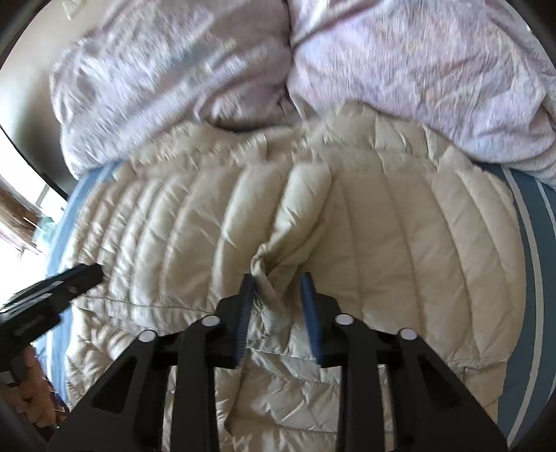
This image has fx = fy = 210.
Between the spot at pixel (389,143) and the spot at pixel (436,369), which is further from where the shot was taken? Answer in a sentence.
The spot at pixel (389,143) is farther.
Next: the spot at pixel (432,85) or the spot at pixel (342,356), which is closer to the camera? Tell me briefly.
The spot at pixel (342,356), I think.
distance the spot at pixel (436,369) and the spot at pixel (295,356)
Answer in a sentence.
It's about 11.3 cm.
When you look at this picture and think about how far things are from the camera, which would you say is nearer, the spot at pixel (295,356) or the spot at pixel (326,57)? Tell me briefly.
Should be the spot at pixel (295,356).
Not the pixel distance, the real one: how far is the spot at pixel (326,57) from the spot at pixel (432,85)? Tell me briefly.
About 15.0 cm, straight-line.
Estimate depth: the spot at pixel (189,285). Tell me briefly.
Somewhere near 17.6 cm.
